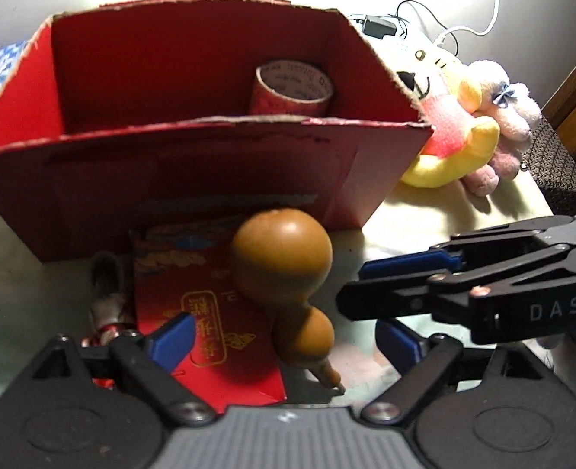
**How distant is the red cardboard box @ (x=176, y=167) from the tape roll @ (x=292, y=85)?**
9.3 inches

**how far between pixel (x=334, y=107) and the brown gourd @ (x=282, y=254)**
8.8 inches

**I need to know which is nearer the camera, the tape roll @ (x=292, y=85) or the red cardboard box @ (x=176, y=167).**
The red cardboard box

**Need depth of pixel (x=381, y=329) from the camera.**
5.2 inches

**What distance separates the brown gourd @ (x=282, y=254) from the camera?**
6.0 inches

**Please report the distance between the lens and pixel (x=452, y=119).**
11.7 inches

